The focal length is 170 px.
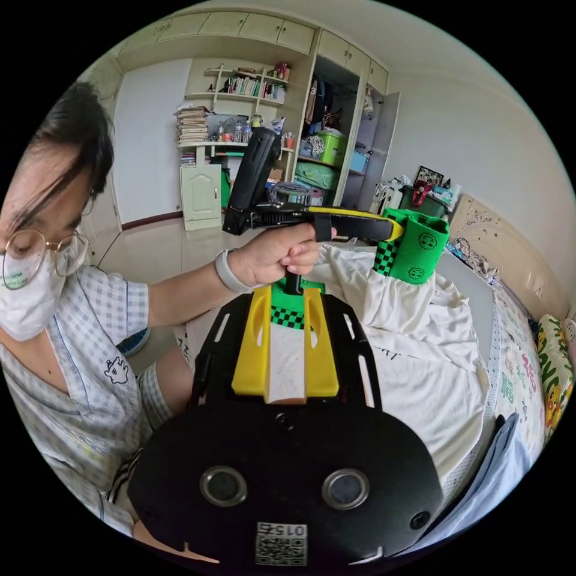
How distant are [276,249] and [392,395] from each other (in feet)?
0.84

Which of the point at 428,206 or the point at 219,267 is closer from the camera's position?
the point at 219,267

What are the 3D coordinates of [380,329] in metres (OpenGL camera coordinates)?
(0.167, -0.070, -0.271)

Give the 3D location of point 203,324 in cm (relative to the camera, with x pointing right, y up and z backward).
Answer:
(-14.9, -6.0, -27.7)

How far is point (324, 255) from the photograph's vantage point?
1.569 ft

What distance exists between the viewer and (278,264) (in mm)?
241

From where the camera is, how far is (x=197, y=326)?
0.929 ft

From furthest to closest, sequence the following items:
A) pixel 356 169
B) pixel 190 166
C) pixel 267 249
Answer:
1. pixel 356 169
2. pixel 190 166
3. pixel 267 249

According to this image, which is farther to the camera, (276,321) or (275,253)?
(276,321)

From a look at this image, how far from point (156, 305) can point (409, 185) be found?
275.0cm

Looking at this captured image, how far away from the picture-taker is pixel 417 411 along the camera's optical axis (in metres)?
0.15

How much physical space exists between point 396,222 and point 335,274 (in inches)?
9.24

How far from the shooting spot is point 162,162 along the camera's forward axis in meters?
1.57

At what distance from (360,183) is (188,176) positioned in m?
2.85

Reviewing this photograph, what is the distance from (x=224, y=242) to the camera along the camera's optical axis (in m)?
1.79

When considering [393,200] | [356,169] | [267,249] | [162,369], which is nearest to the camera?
[267,249]

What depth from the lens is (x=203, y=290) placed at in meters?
0.26

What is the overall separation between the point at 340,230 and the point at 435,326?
1.082ft

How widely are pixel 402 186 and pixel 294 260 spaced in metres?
2.50

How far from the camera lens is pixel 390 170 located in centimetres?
200.8

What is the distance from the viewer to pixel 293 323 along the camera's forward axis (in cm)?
26.5

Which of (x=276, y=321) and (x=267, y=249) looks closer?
(x=267, y=249)

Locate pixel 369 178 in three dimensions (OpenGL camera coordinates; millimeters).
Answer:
(1456, 1966, -2391)
